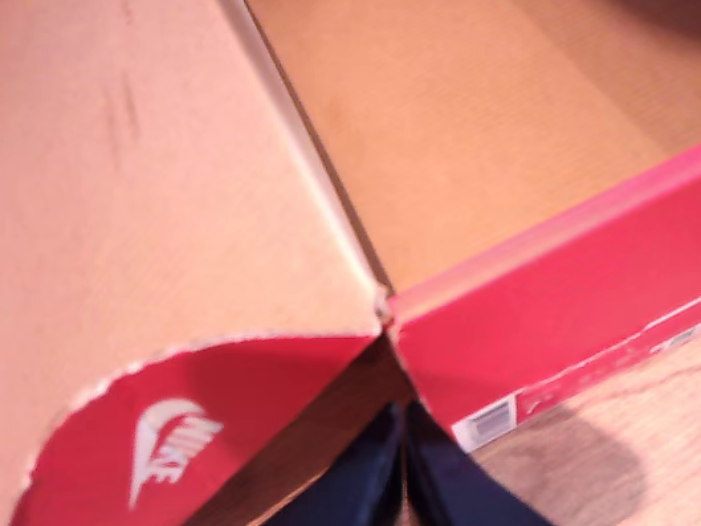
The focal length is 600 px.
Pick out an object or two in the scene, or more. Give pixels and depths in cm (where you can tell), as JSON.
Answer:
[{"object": "white logo", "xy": [174, 443]}, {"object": "open shoebox", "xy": [583, 297], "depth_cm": 12.3}]

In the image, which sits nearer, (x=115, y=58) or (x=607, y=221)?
(x=607, y=221)

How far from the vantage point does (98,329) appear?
0.523 feet

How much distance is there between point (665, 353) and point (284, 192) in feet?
0.491

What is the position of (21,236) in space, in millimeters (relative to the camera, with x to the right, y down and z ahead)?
(-109, -9, 208)

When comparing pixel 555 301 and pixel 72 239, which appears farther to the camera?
pixel 72 239

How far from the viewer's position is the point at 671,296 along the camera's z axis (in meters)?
0.148

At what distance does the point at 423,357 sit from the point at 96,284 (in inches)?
3.84

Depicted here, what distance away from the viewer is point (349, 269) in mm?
105

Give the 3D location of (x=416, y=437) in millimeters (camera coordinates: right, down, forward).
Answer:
(12, 32, 109)

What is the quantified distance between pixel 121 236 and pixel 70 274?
0.089 ft

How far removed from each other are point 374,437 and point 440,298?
0.098 ft

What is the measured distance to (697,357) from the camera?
197mm

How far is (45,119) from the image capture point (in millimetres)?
216

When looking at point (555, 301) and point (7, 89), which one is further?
point (7, 89)

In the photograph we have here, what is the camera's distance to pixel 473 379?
0.136 metres

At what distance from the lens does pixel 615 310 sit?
13.9 cm

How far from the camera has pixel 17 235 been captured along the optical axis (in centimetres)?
21.1
